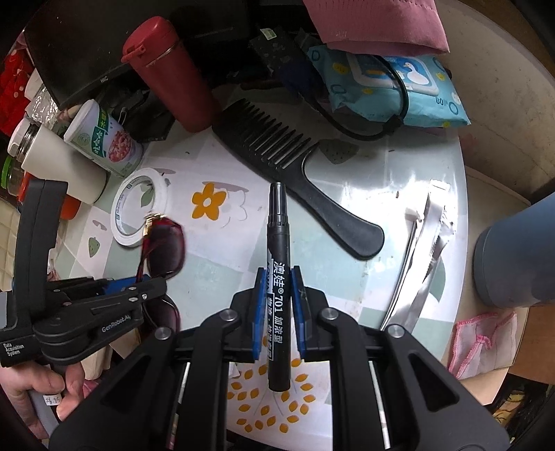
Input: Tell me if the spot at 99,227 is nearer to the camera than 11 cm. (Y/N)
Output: N
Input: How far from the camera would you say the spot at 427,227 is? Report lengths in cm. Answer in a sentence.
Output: From where the picture was taken, the spot at 427,227 is about 14.5 cm away.
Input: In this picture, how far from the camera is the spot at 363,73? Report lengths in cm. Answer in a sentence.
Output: The camera sees the spot at 363,73 at a depth of 15.5 cm.
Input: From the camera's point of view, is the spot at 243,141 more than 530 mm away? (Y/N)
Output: N
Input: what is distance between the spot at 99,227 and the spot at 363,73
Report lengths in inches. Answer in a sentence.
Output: The spot at 363,73 lies at a distance from the spot at 99,227 of about 15.4 in.
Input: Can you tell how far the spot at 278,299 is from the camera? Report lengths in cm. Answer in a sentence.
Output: The distance between the lens and the spot at 278,299 is 10.6 cm.
